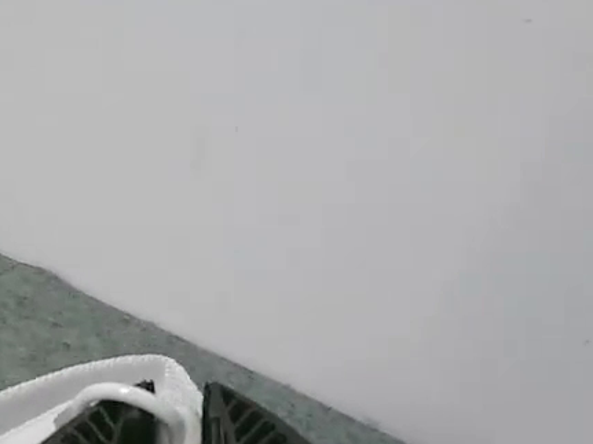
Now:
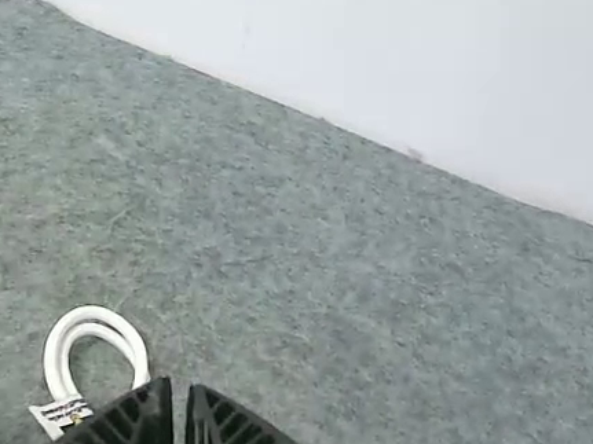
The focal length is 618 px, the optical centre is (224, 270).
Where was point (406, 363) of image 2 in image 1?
out of view
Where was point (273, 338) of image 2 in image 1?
out of view
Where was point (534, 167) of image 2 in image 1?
[481, 441]
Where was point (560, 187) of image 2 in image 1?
out of view
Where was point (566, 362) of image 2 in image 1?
out of view
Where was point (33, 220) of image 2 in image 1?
out of view
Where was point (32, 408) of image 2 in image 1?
out of view
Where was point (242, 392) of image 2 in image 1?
out of view
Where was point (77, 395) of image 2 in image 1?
out of view
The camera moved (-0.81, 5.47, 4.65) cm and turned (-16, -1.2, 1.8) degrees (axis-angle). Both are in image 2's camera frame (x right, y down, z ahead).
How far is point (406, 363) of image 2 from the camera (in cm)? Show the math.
Match in image 1: out of view, so can't triangulate
Depth by eye ≈ 29.1 cm
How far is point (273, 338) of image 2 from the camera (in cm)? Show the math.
Match in image 1: out of view, so can't triangulate
Depth by eye ≈ 28.6 cm
